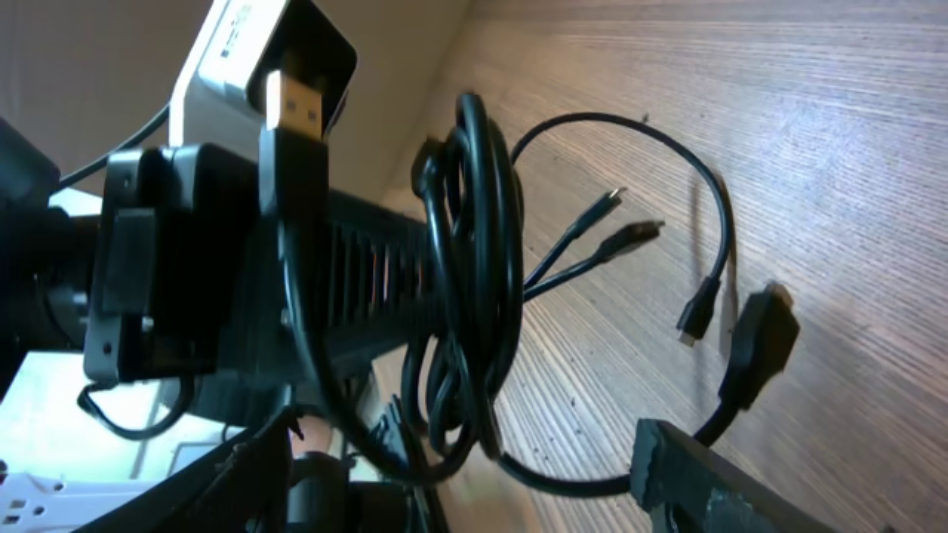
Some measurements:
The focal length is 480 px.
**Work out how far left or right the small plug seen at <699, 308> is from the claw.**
right 14.2 centimetres

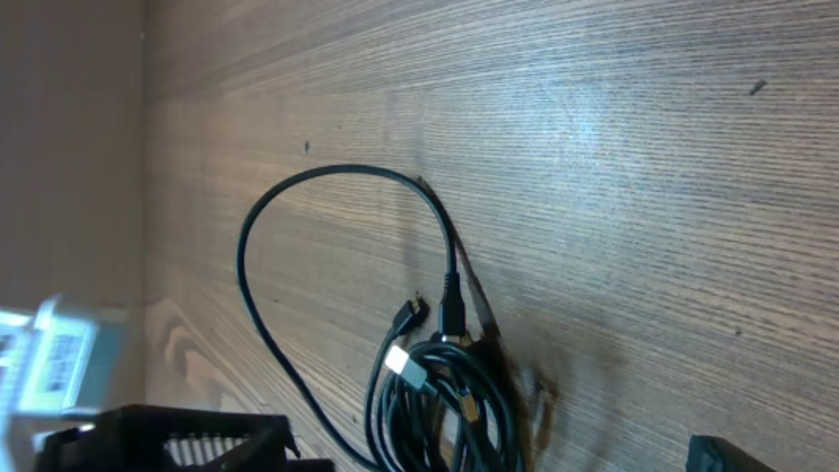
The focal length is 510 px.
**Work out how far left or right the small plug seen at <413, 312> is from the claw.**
left 5.5 centimetres

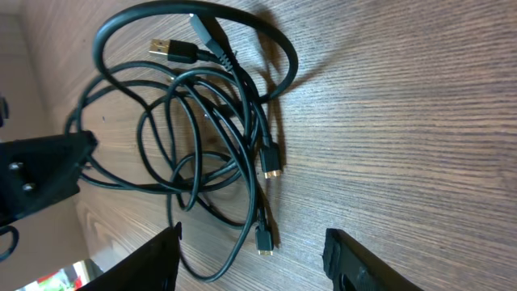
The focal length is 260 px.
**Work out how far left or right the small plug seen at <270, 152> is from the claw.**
right 1.0 centimetres

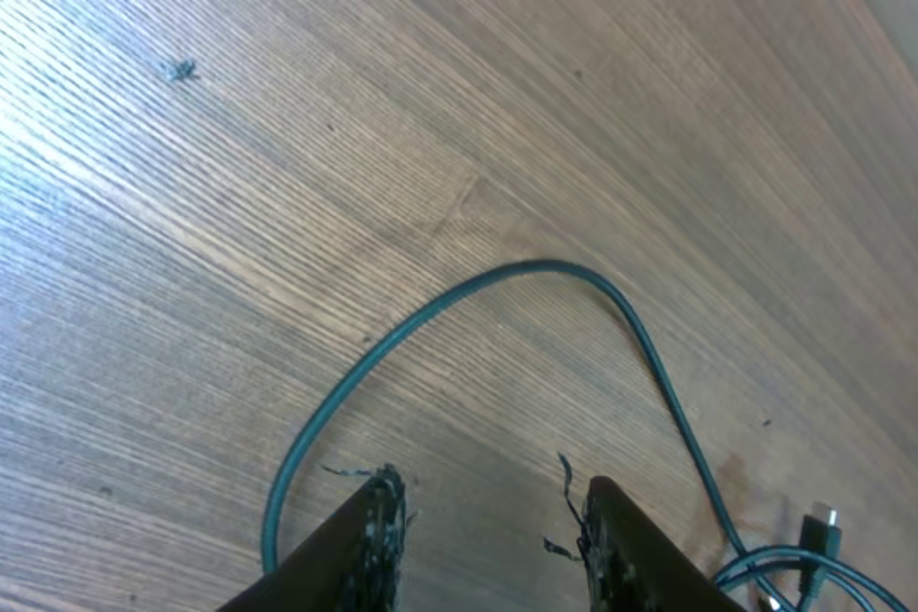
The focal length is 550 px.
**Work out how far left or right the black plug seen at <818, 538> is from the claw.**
right 19.7 centimetres

